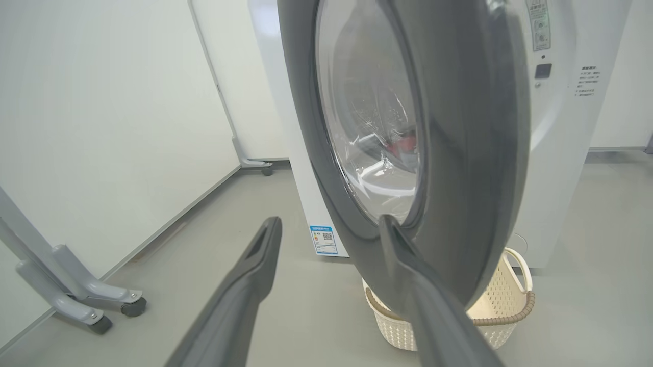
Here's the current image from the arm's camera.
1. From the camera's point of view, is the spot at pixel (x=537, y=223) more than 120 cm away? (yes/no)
No.
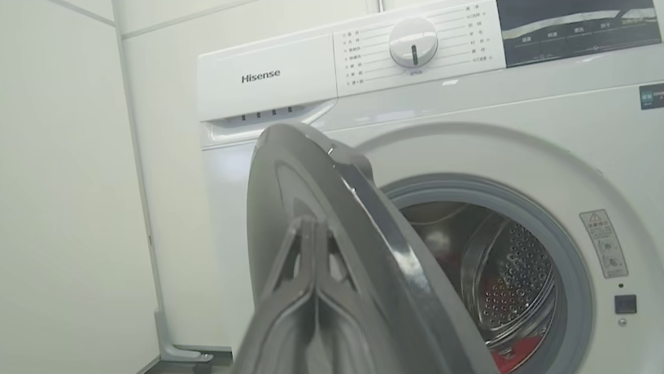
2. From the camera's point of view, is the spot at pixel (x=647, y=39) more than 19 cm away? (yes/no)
Yes.
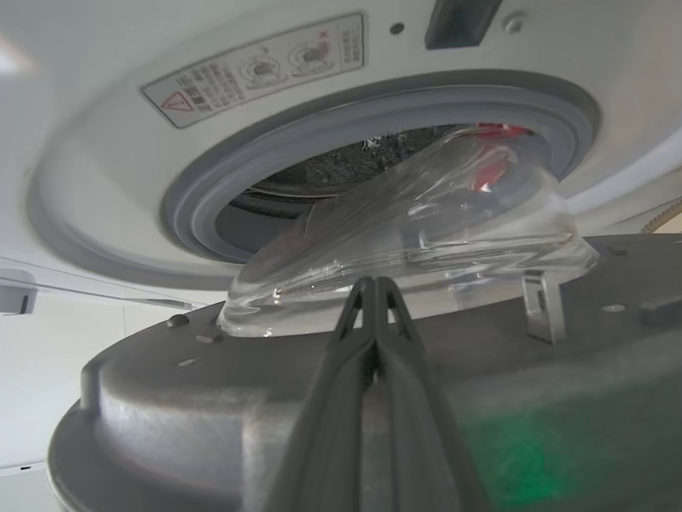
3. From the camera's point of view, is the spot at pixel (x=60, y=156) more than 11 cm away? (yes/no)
Yes.
